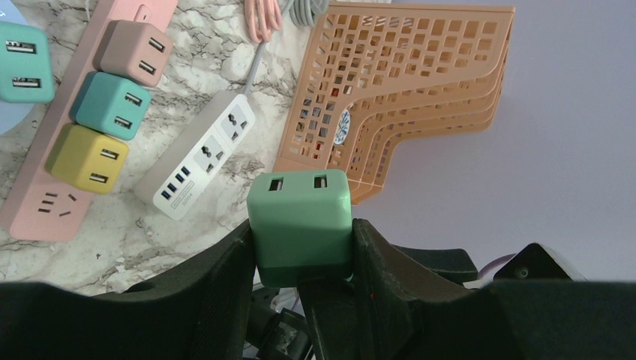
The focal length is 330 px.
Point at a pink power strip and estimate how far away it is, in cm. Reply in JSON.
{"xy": [43, 211], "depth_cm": 23.9}
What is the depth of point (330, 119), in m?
0.497
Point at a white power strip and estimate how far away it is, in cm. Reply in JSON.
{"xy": [171, 187], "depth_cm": 32.9}
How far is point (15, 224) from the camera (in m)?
0.227
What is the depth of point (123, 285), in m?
0.346
